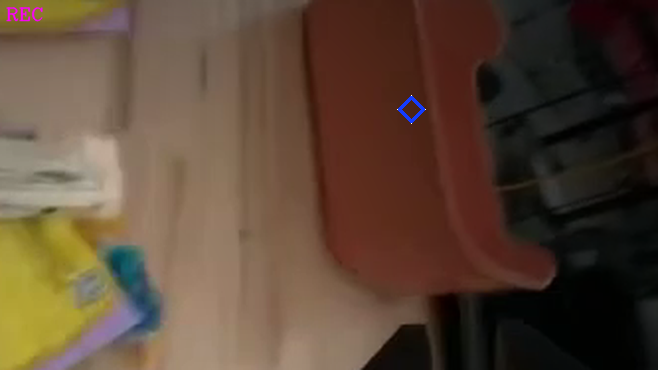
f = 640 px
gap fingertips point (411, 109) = 21.5 centimetres.
